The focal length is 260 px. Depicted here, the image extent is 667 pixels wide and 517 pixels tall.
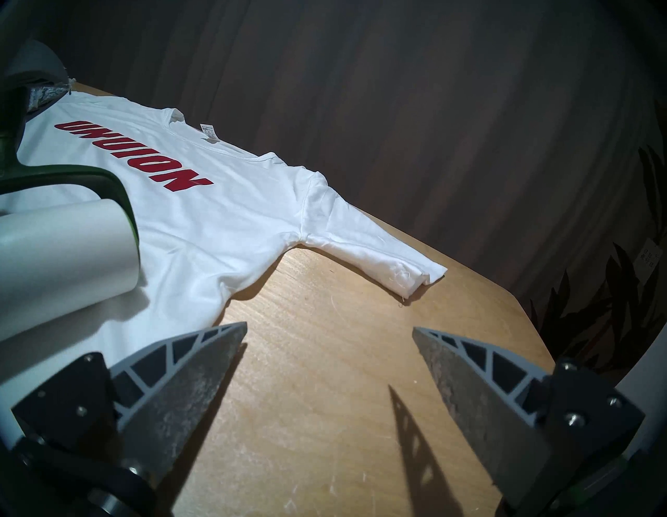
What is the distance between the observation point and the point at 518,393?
5.7cm

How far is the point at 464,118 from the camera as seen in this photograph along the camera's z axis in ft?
2.578

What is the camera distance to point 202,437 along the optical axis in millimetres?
82

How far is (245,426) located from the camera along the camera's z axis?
0.304ft

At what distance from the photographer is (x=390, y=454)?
10.5cm

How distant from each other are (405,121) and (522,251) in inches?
25.51

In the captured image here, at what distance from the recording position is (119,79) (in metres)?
1.000

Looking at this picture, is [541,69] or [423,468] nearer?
[423,468]

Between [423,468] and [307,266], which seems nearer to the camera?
[423,468]

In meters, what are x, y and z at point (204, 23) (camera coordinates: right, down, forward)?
(-0.515, -0.961, 0.842)

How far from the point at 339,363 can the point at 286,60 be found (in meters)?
1.096

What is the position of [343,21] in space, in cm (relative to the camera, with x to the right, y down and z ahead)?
(4.8, -83.6, 77.6)

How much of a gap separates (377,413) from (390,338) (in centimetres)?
6.1

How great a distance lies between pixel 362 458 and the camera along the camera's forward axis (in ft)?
0.326

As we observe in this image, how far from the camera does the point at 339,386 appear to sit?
12.6cm

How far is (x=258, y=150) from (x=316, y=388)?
108.7 cm

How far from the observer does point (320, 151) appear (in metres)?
0.982

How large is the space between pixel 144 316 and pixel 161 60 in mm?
1405

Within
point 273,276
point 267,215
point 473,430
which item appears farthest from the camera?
point 267,215

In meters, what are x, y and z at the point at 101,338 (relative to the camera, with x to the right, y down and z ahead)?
(-0.095, 0.034, 0.090)

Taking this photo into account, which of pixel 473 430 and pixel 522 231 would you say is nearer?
pixel 473 430

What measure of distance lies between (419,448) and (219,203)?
23.7 cm

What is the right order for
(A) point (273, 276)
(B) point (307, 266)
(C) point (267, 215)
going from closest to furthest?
(A) point (273, 276) < (B) point (307, 266) < (C) point (267, 215)
